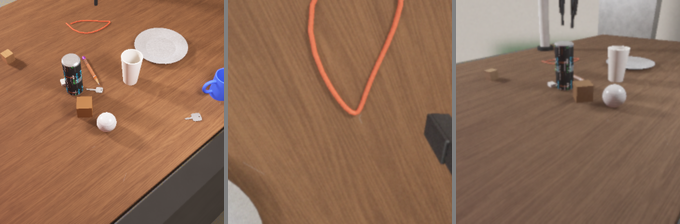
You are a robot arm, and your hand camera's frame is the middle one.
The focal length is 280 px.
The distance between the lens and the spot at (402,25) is 0.243 metres.
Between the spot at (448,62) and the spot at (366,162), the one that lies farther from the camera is the spot at (366,162).
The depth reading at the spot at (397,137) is 0.296 metres.
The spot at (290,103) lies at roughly 0.270 metres from the camera.
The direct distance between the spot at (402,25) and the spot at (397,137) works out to 0.114 metres.
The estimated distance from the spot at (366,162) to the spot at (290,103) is 0.104 metres.
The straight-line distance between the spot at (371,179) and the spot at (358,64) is 0.132 metres.
